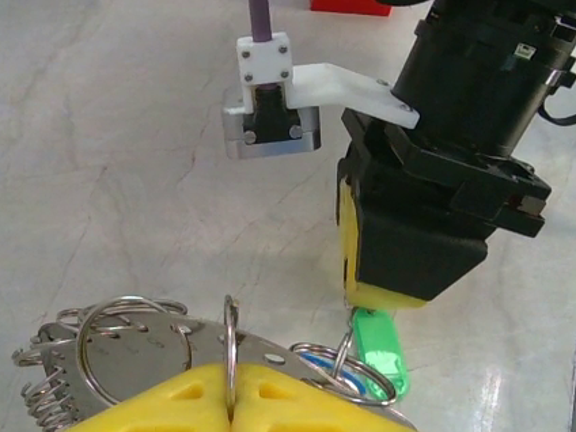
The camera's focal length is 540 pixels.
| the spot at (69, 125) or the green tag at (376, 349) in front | The green tag at (376, 349). |
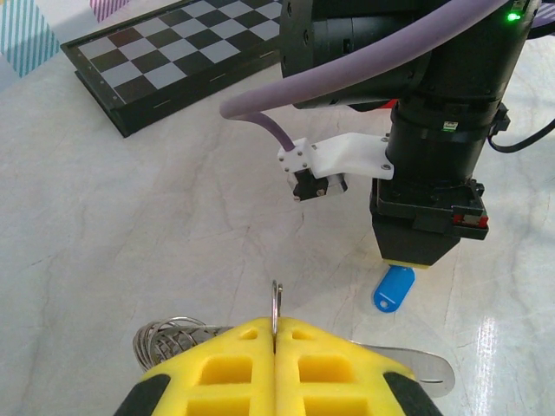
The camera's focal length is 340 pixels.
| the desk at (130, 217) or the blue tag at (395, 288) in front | The blue tag. |
